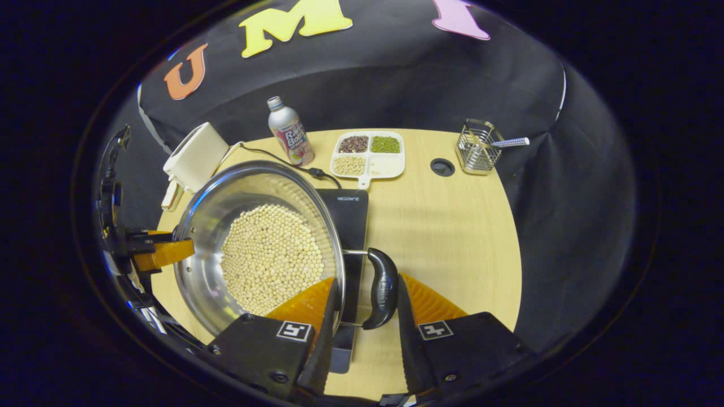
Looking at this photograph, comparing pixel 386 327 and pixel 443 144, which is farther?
pixel 443 144

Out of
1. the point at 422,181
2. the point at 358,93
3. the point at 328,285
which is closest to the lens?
the point at 328,285

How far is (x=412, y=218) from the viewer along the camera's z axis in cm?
31.0

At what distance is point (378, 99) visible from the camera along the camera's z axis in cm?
45.4

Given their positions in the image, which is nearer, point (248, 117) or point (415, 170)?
point (415, 170)

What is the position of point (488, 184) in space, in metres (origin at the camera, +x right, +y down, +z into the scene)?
(0.267, -0.057, 0.323)

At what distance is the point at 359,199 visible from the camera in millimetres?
288

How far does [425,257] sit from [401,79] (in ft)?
1.653

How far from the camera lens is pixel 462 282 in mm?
239

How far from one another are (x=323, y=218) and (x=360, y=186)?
195mm

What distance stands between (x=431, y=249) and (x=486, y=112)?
0.529 m

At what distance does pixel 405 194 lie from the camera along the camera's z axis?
1.104 feet

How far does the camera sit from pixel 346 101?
1.532 ft

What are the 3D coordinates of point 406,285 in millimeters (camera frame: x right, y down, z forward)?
(32, 65, 123)

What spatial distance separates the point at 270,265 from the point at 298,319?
6.25 inches

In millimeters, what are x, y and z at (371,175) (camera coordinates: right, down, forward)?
(15, -73, 355)

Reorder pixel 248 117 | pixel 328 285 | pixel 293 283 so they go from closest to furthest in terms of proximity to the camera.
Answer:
1. pixel 328 285
2. pixel 293 283
3. pixel 248 117

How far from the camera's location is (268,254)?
8.62 inches

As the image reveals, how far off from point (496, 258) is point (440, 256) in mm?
113

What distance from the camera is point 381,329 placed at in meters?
0.216

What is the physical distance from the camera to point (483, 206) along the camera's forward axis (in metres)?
0.300

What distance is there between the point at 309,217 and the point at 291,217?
38 mm

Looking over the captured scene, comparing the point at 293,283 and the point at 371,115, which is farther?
the point at 371,115
